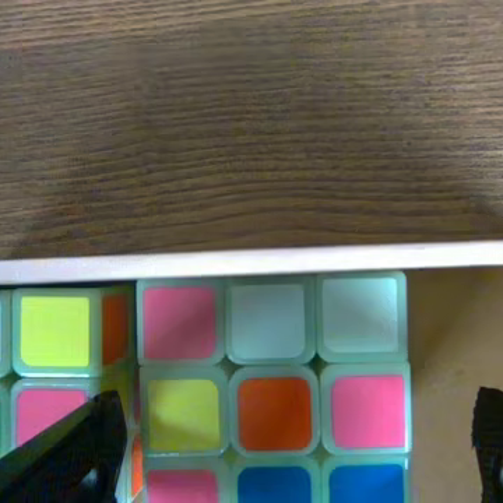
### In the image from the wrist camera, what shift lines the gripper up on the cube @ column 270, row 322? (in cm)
left by 0.3; up by 1.9

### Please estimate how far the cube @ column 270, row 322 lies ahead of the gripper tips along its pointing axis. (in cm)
0.7

